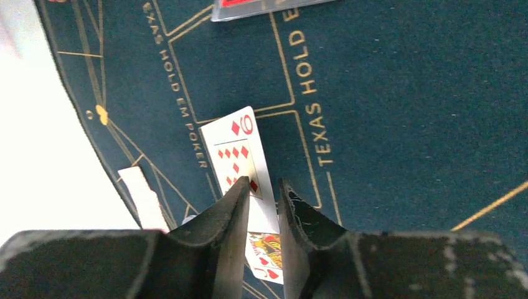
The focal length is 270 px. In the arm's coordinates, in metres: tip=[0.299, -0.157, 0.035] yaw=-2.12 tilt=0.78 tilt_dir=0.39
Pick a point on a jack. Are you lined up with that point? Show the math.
Jack: pixel (264, 252)
Going straight down, the gripper lands at: (265, 179)
Offset right in the image ≈ -0.014 m
Offset up in the image ≈ -0.081 m
Image right, in the arm's axes = (cos(yaw), sin(yaw)) = (cos(-2.12), sin(-2.12)) = (-0.522, -0.853)
Image up, in the arm's axes = (-sin(yaw), cos(yaw)) = (0.853, -0.522)
Move = offset right × image right + offset up × image up = -0.014 × (-0.522, -0.853) + (-0.081) × (0.853, -0.522) = (-0.062, 0.054) m
Goal = tip + move = (0.299, -0.157) + (-0.062, 0.054) = (0.237, -0.103) m
Length of the move = √((-0.062)² + 0.054²) = 0.082 m
Lined up (within 0.02 m)? 0.082 ≥ 0.02, so no
